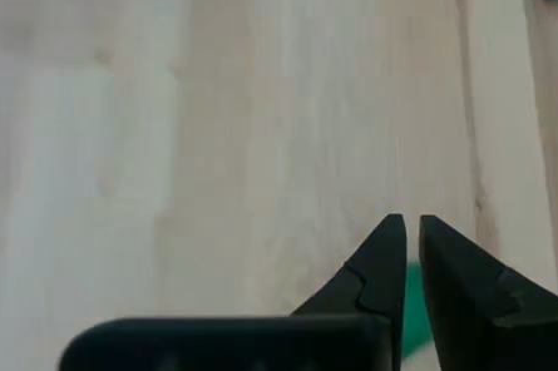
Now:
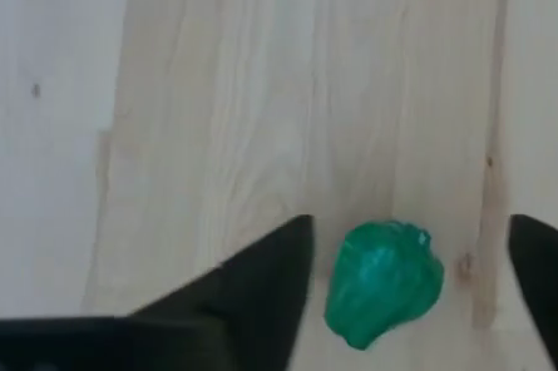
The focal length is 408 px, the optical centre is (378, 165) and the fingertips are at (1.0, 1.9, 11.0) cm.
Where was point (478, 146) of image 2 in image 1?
[466, 192]
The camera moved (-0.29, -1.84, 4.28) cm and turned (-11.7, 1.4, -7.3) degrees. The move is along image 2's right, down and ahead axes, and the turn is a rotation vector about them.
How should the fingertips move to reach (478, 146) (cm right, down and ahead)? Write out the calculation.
Match in image 1: (466, 192)
Lens distortion: small
With the camera's turn undone = (466, 192) rotated by (11.7, -1.4, 7.3) degrees = (457, 119)
Shift in y = 119 - 146 = -27 px
Pixels from centre = 119 - 165 = -46 px
Depth = (focal length · move down - pixels from centre · move ahead) / shift = (408 · (-1.84) - (-46) · 4.28) / (-27) = (-750.72 - (-196.88)) / (-27) = -553.84 / (-27) = 20.5 cm
Right of the camera = (x - centre x) · depth / focal length = (478 - 378) · 20.5 / 408 = 5.0 cm
Down from the camera = (y - centre y) · depth / focal length = (146 - 165) · 20.5 / 408 = -1.0 cm
Offset = (right, down, depth) - fingertips = (5.0, -1.0, 20.5) - (1.0, 1.9, 11.0) = (4.0, -2.9, 9.5) cm
Between the fingers? no
